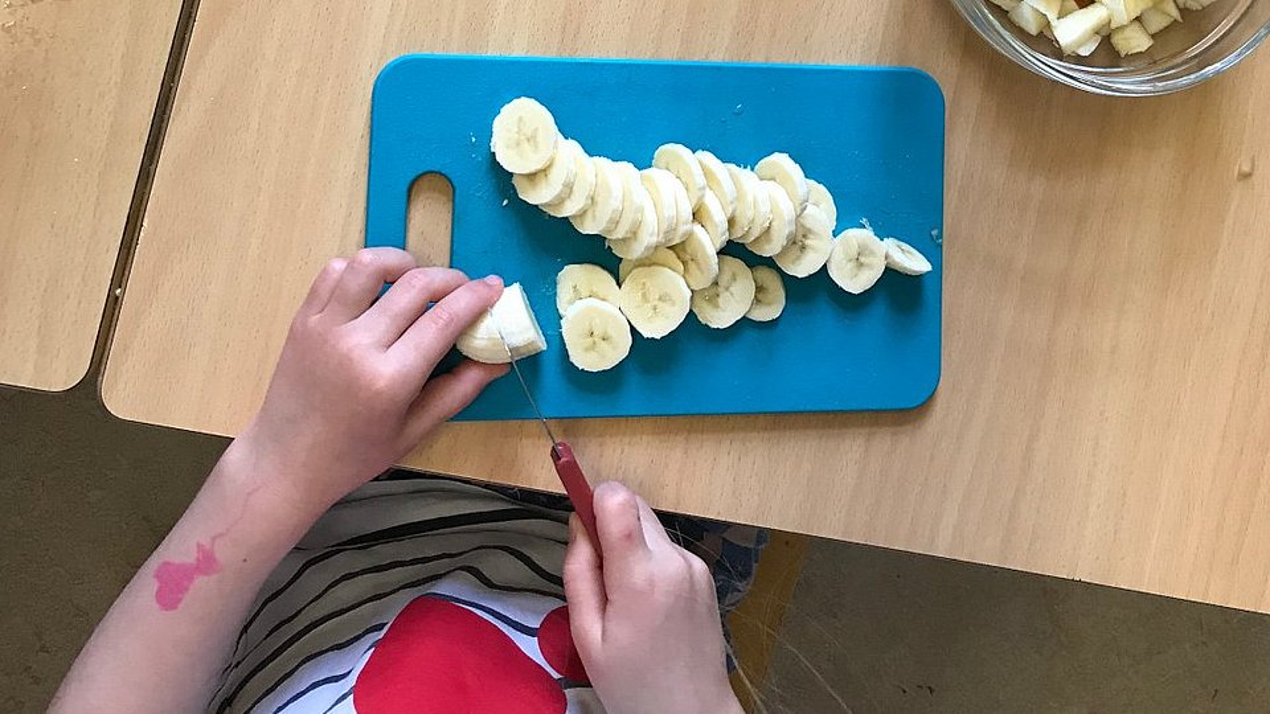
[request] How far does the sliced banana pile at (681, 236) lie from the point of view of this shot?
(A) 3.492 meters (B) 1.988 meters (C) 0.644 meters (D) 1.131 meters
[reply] C
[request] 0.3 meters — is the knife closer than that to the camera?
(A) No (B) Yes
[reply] A
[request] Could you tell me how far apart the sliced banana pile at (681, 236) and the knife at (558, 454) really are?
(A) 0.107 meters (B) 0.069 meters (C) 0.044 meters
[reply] A
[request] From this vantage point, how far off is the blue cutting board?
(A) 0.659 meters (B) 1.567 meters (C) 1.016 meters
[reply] A
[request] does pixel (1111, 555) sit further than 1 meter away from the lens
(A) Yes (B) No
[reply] B
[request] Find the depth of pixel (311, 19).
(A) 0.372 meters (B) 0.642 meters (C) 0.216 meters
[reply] B
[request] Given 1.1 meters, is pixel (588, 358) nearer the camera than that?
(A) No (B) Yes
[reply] B
